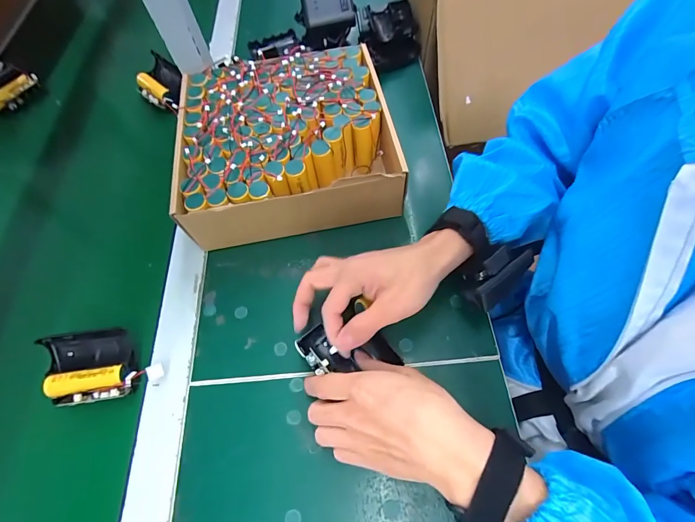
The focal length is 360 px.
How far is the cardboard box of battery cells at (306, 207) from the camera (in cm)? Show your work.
Opposite edges: (169, 209), (397, 133)
Real size ≈ 29.1 cm
Size in the image = √((397 - 169)² + (209 - 133)²) = 240 px
Depth = focal length × real size / size in the image = 360 × 29.1 / 240 = 43.6 cm
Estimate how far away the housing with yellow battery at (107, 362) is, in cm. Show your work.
Opposite edges: (42, 383), (163, 366)
Real size ≈ 11.5 cm
Size in the image = √((163 - 42)² + (383 - 366)²) = 122 px
Depth = focal length × real size / size in the image = 360 × 11.5 / 122 = 33.9 cm
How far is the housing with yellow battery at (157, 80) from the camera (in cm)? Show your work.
Opposite edges: (136, 74), (179, 100)
Real size ≈ 7.4 cm
Size in the image = √((179 - 136)² + (100 - 74)²) = 50 px
Depth = focal length × real size / size in the image = 360 × 7.4 / 50 = 53.3 cm
